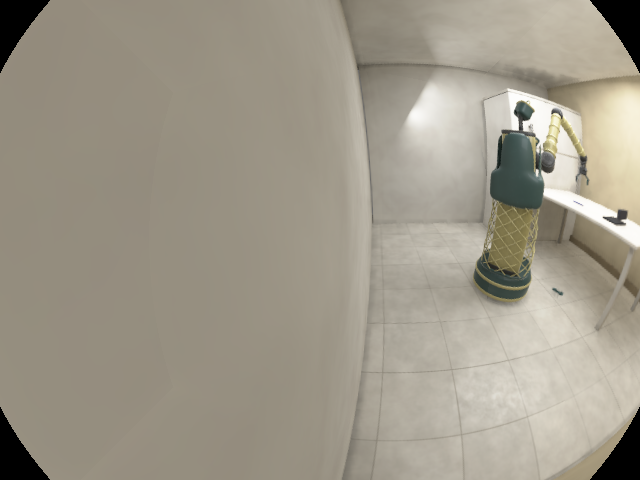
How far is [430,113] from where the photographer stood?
233.6 cm

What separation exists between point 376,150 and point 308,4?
9.257 feet

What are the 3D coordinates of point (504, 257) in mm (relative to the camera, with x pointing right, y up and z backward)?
(1379, -131, -1212)

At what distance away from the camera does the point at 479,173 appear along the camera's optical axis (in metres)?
2.463

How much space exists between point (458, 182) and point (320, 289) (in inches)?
127.08

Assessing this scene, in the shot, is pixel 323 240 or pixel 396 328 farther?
pixel 396 328

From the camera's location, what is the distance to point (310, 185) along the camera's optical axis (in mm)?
192

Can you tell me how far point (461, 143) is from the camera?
2.379 m

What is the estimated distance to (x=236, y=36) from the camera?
0.228ft

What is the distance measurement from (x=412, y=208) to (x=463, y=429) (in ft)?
9.203

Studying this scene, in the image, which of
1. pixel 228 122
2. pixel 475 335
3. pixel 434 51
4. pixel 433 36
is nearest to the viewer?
pixel 228 122

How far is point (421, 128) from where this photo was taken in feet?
8.067

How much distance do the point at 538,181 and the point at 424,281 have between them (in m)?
1.231

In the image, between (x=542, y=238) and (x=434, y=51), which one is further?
(x=542, y=238)

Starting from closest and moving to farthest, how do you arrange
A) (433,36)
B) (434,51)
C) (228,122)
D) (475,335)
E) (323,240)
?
(228,122), (323,240), (475,335), (433,36), (434,51)

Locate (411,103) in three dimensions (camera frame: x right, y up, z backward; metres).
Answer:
(1.231, 1.837, -2.349)

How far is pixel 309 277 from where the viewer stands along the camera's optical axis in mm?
185

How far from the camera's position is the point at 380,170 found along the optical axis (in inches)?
111.83

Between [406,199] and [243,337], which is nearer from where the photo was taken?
[243,337]

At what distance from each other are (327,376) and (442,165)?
313.6 centimetres

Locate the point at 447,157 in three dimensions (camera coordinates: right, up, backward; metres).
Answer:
(1.774, 1.148, -2.519)

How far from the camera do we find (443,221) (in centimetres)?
289.1

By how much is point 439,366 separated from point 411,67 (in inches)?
130.71
